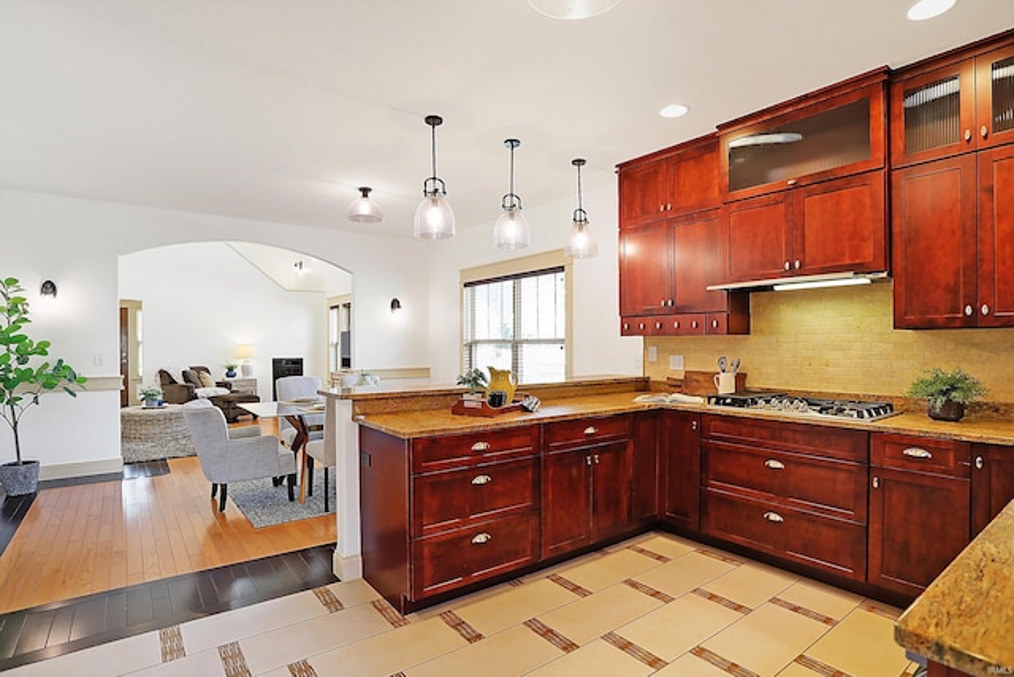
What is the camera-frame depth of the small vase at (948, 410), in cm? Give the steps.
Opposite edges: (927, 408), (965, 412)
True size parallel to the image plane: about 18.5 cm
Apparent size = sqrt((965 - 927)^2 + (412 - 408)^2) = 38 px
Focal length: about 550 px
Depth = focal length * true size / apparent size = 550 * 18.5 / 38 = 267.8 cm
